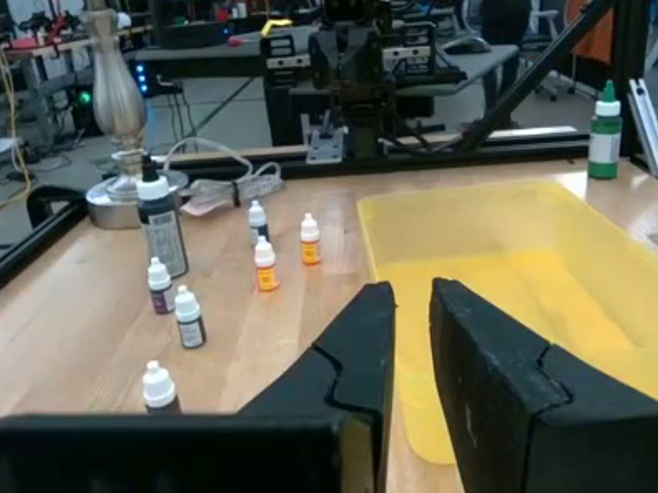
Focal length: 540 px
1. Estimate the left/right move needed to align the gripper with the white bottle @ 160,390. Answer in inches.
left: 5.1
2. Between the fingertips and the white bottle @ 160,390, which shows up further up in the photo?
the fingertips
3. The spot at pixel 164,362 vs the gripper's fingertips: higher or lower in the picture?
lower
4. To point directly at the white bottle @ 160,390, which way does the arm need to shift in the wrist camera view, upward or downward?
down
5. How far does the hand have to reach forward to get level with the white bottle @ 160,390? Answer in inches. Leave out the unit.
6.6
